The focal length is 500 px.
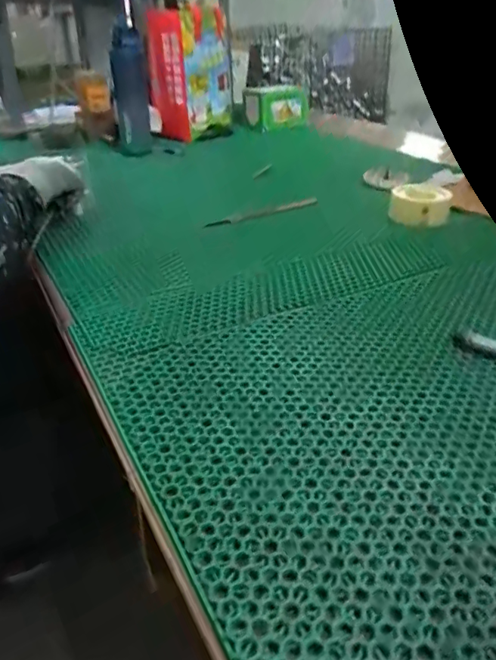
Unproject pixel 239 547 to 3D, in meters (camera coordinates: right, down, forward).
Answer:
(-0.006, 0.142, 0.322)

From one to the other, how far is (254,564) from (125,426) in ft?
0.53

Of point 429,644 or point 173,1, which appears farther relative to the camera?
point 173,1

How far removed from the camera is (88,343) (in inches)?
20.31

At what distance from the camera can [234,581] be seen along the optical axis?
0.994 feet

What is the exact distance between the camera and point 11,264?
0.66 meters

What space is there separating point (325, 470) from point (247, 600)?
0.11 meters

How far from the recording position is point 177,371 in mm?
480

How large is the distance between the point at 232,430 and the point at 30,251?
439 millimetres

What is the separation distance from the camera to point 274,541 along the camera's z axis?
0.33 metres

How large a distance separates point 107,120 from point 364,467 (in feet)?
3.90

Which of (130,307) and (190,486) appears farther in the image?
(130,307)

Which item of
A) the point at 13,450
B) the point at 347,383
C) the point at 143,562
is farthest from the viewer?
the point at 13,450

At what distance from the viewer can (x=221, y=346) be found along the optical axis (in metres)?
0.52

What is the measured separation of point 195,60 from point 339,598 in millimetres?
1320

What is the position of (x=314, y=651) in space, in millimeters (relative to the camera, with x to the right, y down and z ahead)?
(37, 176, 271)

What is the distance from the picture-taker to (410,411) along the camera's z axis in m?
0.43

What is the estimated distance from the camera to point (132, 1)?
1458mm

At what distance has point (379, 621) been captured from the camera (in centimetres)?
28.3

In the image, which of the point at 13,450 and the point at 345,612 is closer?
the point at 345,612

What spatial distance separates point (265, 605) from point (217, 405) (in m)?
0.18

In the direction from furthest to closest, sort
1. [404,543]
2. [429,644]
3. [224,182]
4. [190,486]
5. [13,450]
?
1. [224,182]
2. [13,450]
3. [190,486]
4. [404,543]
5. [429,644]

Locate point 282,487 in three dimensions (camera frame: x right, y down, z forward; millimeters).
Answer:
(25, 115, 362)
